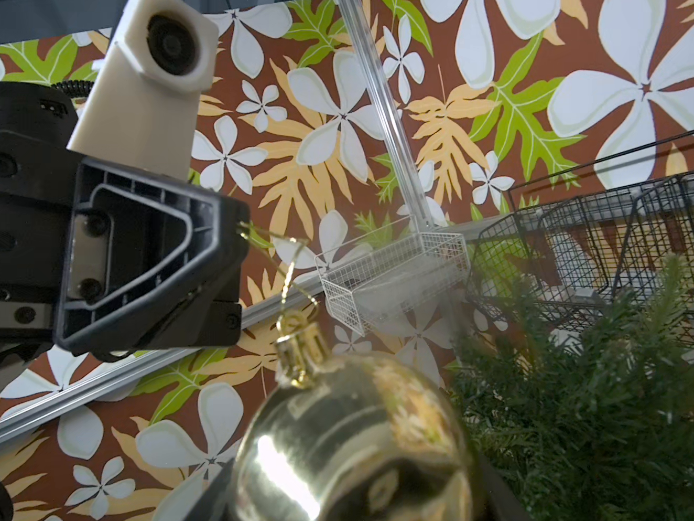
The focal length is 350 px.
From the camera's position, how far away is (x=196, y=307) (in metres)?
0.132

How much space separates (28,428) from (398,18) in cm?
91.4

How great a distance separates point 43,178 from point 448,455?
0.494 feet

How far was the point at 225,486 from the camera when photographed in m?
0.076

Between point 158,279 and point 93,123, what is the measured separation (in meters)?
0.087

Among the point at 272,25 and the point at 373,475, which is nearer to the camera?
the point at 373,475

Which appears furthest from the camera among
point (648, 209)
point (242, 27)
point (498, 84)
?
point (242, 27)

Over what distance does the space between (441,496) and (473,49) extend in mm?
641

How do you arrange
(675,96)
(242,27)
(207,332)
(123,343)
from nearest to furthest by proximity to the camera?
(123,343)
(207,332)
(675,96)
(242,27)

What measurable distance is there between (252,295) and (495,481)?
0.670 meters

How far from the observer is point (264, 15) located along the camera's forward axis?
2.422 feet

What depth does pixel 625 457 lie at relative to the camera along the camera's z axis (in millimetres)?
207

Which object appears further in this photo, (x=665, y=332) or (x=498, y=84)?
(x=498, y=84)

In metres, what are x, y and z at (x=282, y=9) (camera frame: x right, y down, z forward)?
(-0.133, -0.484, 0.753)

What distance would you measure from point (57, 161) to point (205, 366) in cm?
60.7

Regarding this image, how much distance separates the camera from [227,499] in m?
0.073

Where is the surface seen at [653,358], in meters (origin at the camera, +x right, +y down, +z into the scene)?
(0.164, 0.049, 0.185)

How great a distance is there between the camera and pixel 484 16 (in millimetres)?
530

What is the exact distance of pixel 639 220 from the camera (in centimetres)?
41.1

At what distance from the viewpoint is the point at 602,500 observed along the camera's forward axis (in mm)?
210

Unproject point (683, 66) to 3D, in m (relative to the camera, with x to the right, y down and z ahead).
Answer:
(0.339, -0.181, 0.357)

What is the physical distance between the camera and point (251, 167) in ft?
2.345

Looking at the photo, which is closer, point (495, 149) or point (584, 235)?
point (584, 235)
